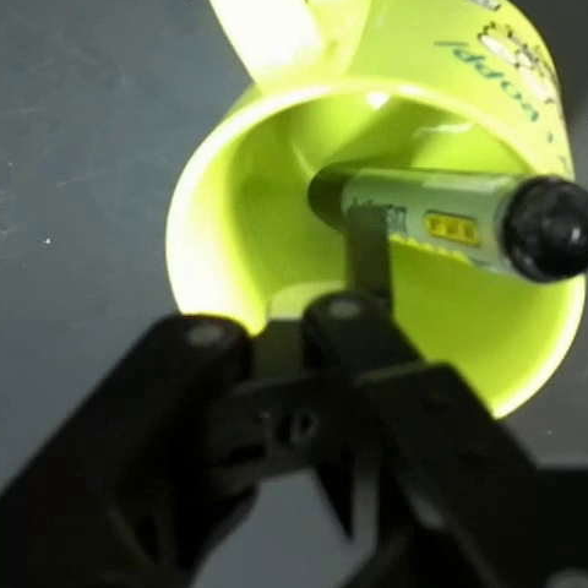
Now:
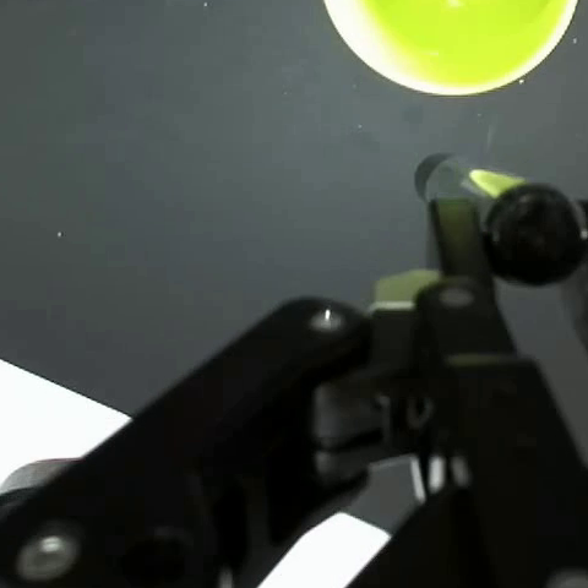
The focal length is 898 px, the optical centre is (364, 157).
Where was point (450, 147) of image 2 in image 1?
hidden
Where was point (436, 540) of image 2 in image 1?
on the gripper
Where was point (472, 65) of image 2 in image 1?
hidden
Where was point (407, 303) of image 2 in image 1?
on the gripper
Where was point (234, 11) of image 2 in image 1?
[84, 247]
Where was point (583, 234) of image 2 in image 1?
on the gripper
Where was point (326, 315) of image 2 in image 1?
on the gripper
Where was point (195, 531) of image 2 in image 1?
on the gripper
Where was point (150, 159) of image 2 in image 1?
out of view
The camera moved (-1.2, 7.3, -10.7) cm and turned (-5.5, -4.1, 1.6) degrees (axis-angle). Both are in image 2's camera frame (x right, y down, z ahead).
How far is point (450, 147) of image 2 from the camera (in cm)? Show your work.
In image 1: hidden, so can't triangulate
Depth by eye: about 44.2 cm
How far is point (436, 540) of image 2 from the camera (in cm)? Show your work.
In image 1: it moves with the camera, so can't triangulate
Depth by eye: about 8.5 cm
